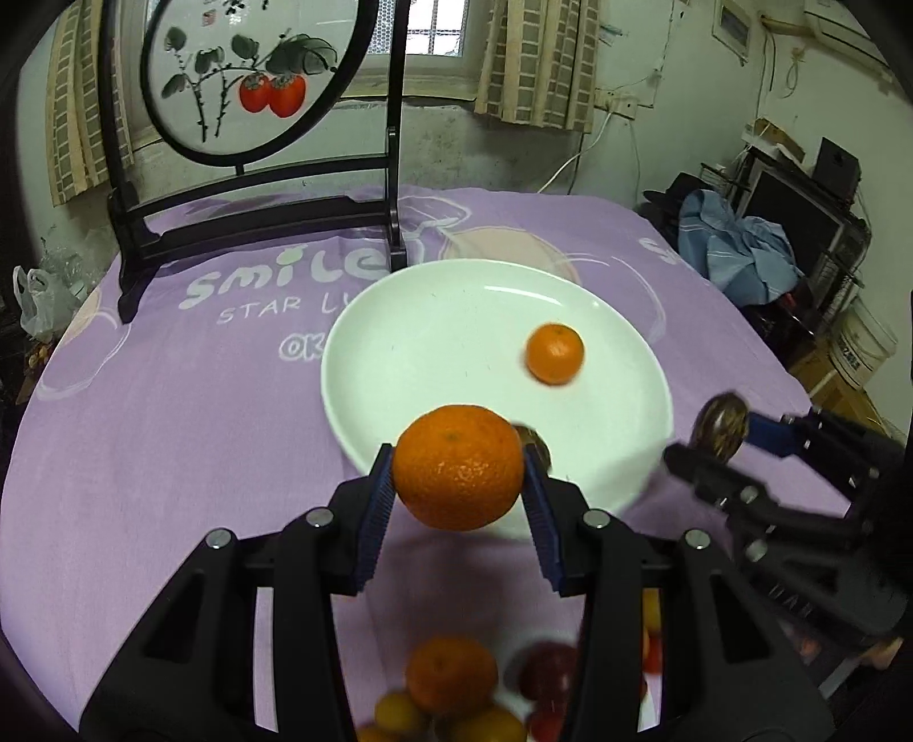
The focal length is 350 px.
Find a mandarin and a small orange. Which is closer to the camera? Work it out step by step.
Mandarin: at (457, 459), depth ≈ 9.5 cm
Small orange: at (553, 349), depth ≈ 24.4 cm
Comparison: 9.5 < 24.4
Closer to the camera: mandarin
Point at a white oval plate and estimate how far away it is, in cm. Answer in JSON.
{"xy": [439, 333], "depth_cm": 28.7}
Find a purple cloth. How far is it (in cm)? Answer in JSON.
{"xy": [172, 426], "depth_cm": 19.5}
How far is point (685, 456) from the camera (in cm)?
12.5
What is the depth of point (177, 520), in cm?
15.3
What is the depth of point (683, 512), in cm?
19.6
